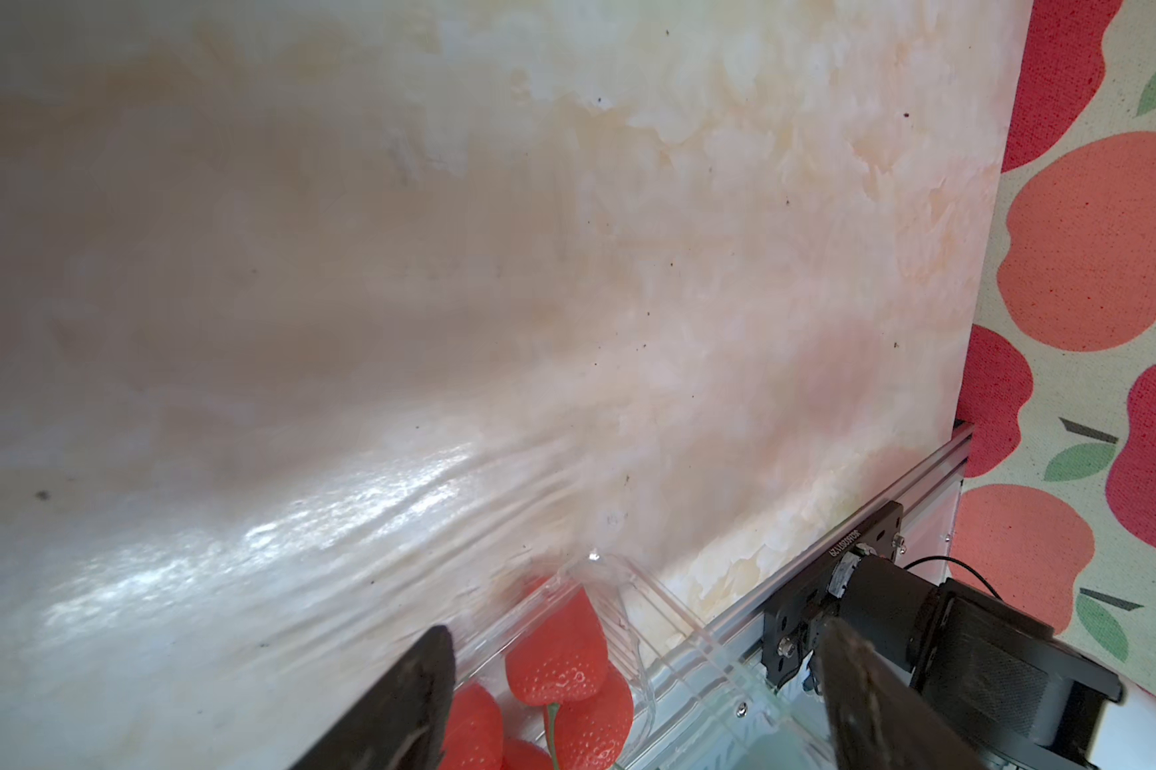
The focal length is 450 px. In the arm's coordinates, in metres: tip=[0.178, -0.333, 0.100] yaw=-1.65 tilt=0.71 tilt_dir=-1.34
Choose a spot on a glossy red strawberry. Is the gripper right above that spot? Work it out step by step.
Glossy red strawberry: at (556, 663)
Going straight down, the gripper lands at: (478, 489)
Error right in the image ≈ 0.015 m
Error up in the image ≈ -0.064 m
Image right, in the arm's axes = (cos(yaw), sin(yaw)) = (cos(-1.65), sin(-1.65)) = (-0.079, -0.997)
Image up, in the arm's axes = (-sin(yaw), cos(yaw)) = (0.997, -0.079)
Move = error right · image right + error up · image up = 0.015 · (-0.079, -0.997) + (-0.064) · (0.997, -0.079) = (-0.065, -0.010) m
Goal = tip + move = (0.178, -0.333) + (-0.065, -0.010) = (0.113, -0.343) m
Distance to move = √((-0.065)² + (-0.010)²) = 0.066 m
Lined up (within 0.02 m)? 0.066 ≥ 0.02, so no
